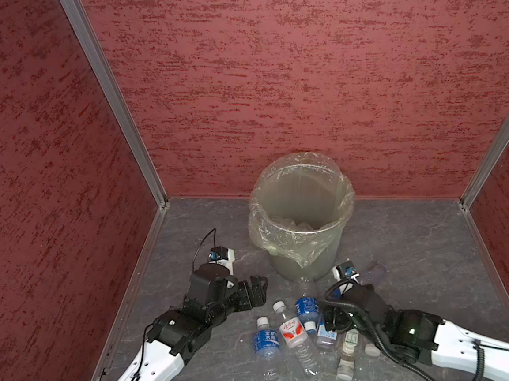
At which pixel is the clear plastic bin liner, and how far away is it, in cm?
(299, 200), 102.4 cm
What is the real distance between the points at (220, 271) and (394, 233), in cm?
73.1
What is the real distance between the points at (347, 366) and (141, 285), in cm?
68.5
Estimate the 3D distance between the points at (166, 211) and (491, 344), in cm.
112.5
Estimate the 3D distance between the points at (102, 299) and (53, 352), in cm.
20.7
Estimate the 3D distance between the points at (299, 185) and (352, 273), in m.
0.41
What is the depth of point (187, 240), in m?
1.12
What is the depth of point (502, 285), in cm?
106.5
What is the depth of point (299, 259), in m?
0.81
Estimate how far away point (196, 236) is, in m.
1.13
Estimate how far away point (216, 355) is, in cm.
87.0
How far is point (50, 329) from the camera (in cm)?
72.5
